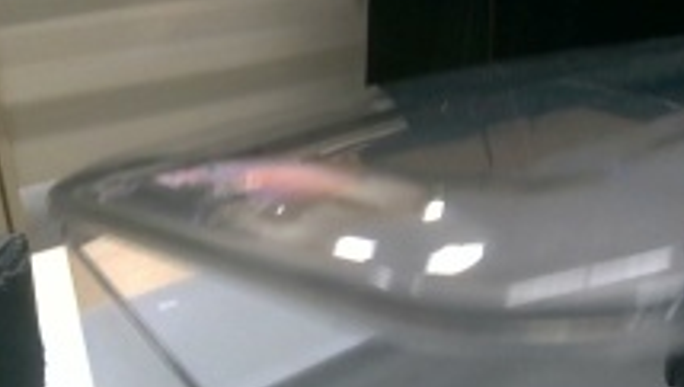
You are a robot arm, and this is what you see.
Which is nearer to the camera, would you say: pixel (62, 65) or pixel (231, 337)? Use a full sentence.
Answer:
For pixel (62, 65) versus pixel (231, 337), closer to the camera is pixel (231, 337).
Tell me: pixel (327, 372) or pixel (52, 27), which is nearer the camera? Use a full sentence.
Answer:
Of pixel (327, 372) and pixel (52, 27), the camera is closer to pixel (327, 372).
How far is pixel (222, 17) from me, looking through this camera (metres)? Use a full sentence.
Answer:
From the viewpoint of this photo, pixel (222, 17) is 1.53 m away.
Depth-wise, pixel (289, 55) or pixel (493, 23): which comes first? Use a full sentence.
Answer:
Out of pixel (289, 55) and pixel (493, 23), closest to the camera is pixel (493, 23).
